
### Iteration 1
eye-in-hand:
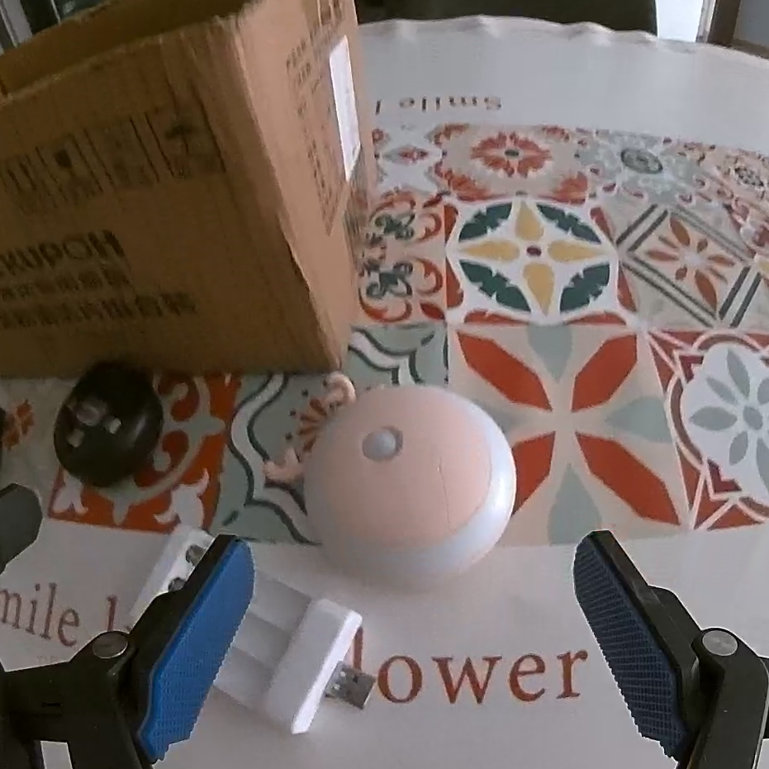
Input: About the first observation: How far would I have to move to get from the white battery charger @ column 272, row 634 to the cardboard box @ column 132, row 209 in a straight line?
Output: 146 millimetres.

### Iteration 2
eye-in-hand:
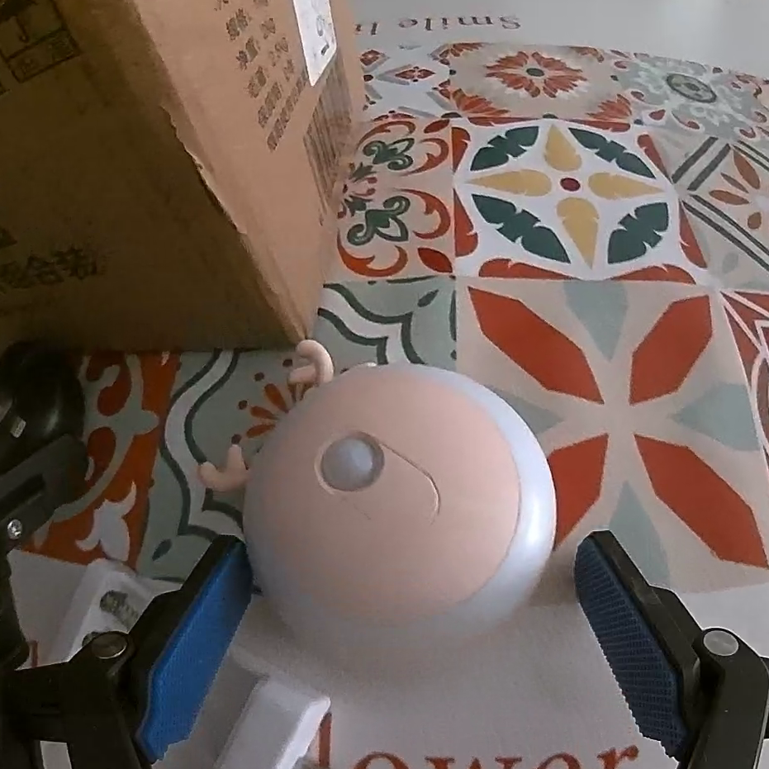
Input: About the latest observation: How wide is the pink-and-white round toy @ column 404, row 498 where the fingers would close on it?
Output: 67 millimetres.
